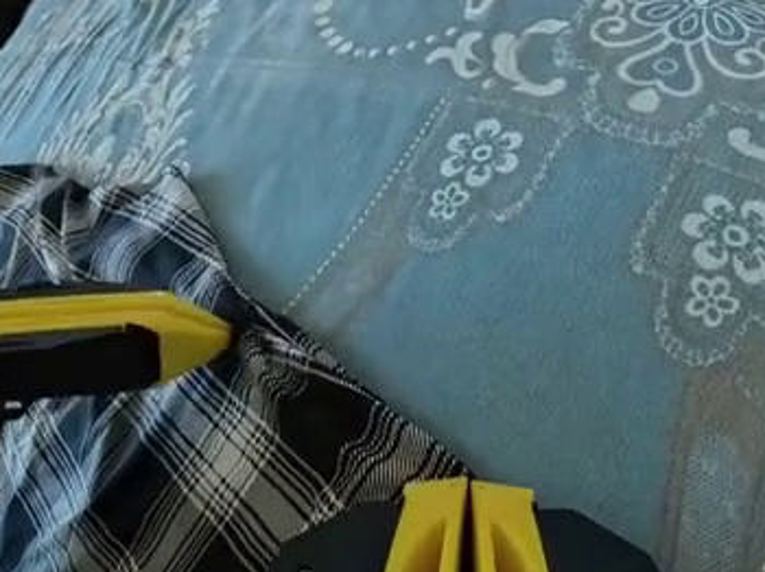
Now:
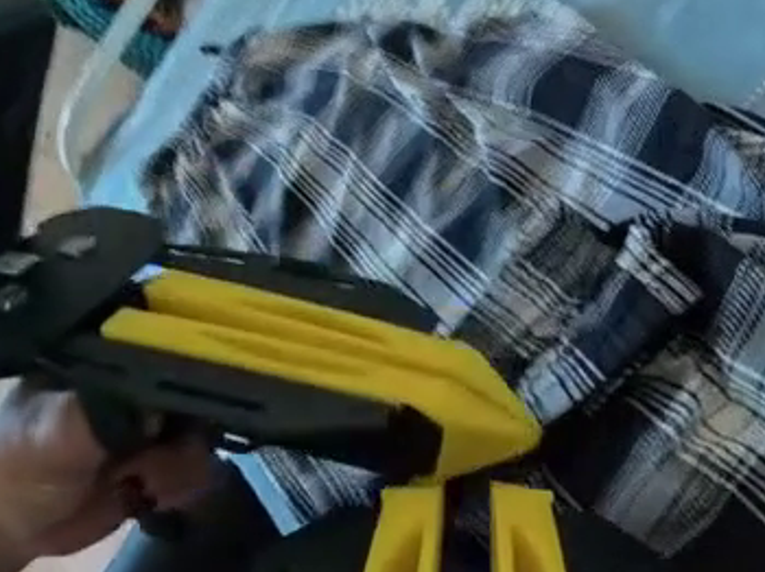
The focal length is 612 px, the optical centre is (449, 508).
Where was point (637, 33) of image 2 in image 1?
[231, 212]
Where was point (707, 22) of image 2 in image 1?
[288, 198]
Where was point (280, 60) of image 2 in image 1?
out of view
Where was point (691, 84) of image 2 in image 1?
[259, 273]
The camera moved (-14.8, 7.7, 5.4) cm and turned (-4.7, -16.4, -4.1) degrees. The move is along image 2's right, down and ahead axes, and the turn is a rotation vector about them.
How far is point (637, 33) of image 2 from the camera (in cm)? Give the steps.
Match in image 1: (231, 212)
Lens distortion: too large to triangulate
Estimated depth ≈ 32.7 cm
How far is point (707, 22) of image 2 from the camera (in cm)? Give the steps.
Match in image 1: (288, 198)
Lens distortion: too large to triangulate
Estimated depth ≈ 29.5 cm
